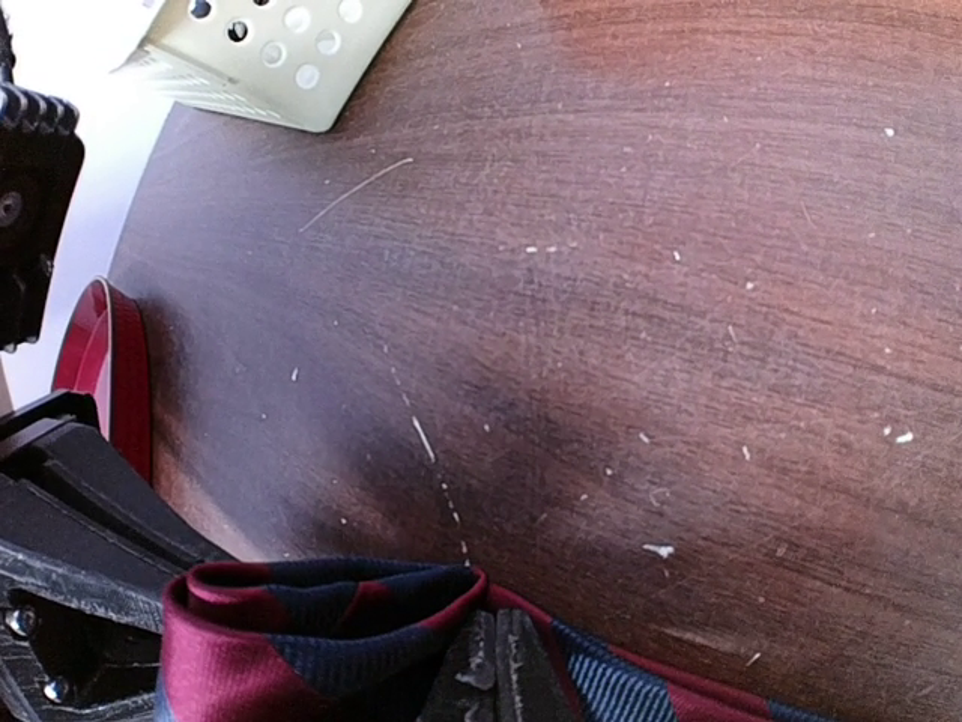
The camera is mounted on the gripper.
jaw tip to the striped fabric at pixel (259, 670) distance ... 2 in
